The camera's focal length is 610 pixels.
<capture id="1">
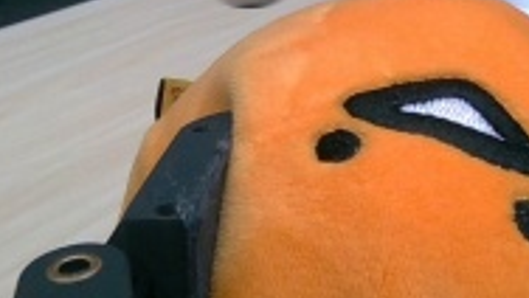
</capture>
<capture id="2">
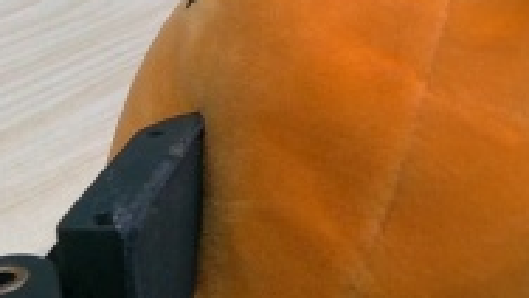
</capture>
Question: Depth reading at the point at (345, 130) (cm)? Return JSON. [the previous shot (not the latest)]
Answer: {"result_cm": 8.3}

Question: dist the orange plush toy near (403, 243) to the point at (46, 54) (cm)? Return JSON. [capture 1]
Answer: {"result_cm": 41.6}

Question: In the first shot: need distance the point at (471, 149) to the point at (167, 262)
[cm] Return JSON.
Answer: {"result_cm": 4.2}

